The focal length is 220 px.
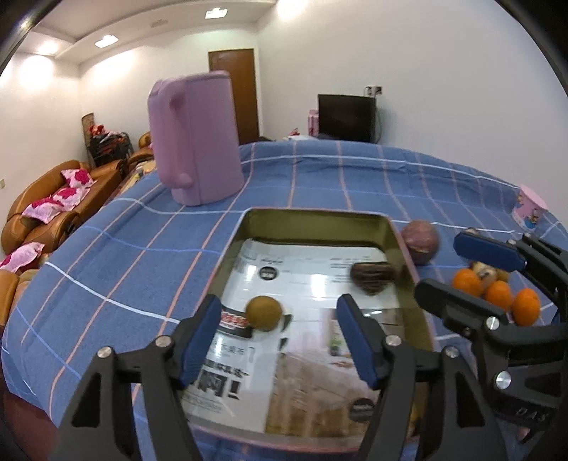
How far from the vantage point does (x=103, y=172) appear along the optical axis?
2.217 metres

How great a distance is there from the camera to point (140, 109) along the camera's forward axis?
2791 mm

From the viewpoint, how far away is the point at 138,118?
287.8cm

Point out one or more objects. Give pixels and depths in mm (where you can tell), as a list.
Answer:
- round purple fruit (421, 241): 186 mm
- small pink cup (531, 209)
- pink kettle (195, 138): 278 mm
- gold metal tray (312, 213): 216 mm
- round yellow-brown fruit (264, 313): 149 mm

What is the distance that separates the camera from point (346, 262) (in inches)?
8.47

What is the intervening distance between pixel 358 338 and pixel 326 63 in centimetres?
252.1

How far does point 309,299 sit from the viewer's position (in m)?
0.183

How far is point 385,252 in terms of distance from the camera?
0.206 meters

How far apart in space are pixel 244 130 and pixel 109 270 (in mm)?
4359

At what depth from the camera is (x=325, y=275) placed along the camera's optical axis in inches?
8.03

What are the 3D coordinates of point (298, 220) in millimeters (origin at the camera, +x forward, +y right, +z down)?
(225, 22, -23)

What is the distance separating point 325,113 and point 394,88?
0.793m

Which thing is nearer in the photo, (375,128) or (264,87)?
(375,128)

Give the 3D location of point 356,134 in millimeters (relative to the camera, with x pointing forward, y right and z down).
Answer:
(1538, 645, -889)

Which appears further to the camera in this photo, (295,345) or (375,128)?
(375,128)

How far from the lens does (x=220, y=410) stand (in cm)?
10.6

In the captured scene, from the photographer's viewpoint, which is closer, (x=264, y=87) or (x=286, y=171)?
(x=286, y=171)

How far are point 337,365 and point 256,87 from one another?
4.595m
